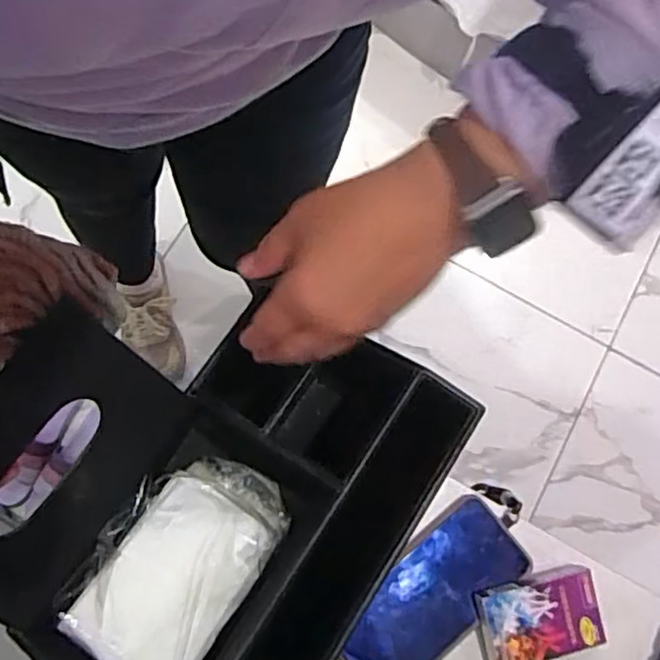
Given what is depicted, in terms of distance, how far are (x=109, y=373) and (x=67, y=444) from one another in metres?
0.05

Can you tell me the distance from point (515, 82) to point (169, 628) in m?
0.38

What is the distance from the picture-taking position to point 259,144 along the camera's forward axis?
0.68 m

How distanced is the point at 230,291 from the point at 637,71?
97.0 cm

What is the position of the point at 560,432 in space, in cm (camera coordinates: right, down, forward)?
(40.1, 17.9, 120.4)

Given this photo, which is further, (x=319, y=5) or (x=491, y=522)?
(x=491, y=522)

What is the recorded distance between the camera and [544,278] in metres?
1.29

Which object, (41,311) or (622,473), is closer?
(41,311)

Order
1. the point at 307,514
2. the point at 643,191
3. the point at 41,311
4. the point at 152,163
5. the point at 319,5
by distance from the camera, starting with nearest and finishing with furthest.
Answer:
the point at 319,5, the point at 643,191, the point at 41,311, the point at 307,514, the point at 152,163

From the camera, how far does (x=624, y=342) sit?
128.7 centimetres

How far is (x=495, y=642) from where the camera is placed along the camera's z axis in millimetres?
506

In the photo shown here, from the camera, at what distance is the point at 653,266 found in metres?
1.34

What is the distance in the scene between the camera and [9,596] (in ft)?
1.27

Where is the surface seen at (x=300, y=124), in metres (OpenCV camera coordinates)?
(-0.030, -0.200, 0.647)

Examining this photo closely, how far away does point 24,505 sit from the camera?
1.265 ft

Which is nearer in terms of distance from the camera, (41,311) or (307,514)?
(41,311)

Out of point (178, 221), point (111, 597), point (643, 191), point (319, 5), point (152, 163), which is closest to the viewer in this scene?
point (319, 5)

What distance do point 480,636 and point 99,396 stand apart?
342 millimetres

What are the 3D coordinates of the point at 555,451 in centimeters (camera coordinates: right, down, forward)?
(39.0, 21.1, 119.5)

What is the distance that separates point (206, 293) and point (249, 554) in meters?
0.80

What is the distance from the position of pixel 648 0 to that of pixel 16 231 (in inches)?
13.03

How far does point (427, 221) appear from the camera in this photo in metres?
0.32

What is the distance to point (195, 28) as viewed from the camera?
0.24 meters
